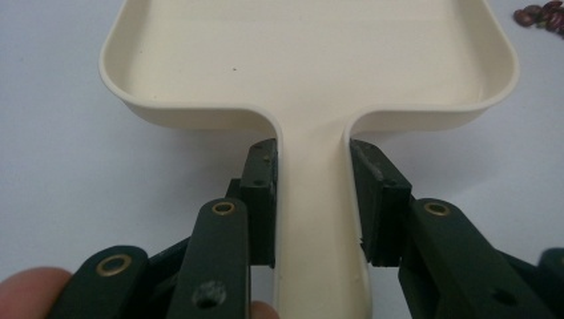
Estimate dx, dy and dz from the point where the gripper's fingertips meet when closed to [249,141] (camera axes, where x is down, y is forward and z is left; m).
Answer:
(-0.012, 0.054, 0.028)

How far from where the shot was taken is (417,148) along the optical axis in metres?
0.16

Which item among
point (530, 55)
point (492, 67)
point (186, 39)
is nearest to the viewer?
point (492, 67)

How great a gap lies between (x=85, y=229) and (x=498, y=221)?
0.663 feet

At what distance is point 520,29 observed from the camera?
0.706 feet

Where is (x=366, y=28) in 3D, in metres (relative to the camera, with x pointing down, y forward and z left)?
(-0.072, 0.157, -0.046)

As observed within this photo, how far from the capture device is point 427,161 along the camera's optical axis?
0.519 feet

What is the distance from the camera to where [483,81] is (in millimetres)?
126

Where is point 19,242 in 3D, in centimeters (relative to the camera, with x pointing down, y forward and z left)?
(4.0, 13.7, 12.6)

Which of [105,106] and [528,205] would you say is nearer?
[528,205]

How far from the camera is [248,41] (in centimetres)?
14.2

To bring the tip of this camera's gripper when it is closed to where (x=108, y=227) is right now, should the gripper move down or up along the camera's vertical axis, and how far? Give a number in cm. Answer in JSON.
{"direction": "down", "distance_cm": 3.2}

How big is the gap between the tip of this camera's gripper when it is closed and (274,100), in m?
0.03

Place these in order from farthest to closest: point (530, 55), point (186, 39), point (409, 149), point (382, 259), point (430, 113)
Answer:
point (530, 55) → point (409, 149) → point (186, 39) → point (430, 113) → point (382, 259)

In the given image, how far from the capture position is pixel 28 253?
0.14 metres

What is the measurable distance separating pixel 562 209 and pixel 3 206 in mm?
282

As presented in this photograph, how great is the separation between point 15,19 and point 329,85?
0.26 metres

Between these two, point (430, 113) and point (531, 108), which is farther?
point (531, 108)

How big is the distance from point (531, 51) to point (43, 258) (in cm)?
32.1

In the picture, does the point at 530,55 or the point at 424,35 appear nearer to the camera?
the point at 424,35

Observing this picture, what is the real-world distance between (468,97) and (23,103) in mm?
255

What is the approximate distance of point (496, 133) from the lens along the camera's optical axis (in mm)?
167

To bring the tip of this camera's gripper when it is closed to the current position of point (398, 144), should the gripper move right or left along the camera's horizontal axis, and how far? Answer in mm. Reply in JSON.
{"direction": "right", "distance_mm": 56}

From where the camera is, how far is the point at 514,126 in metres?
0.17

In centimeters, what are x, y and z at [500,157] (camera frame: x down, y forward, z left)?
(-0.1, 15.9, -12.1)

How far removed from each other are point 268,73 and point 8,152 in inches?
6.17

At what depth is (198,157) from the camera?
6.29 inches
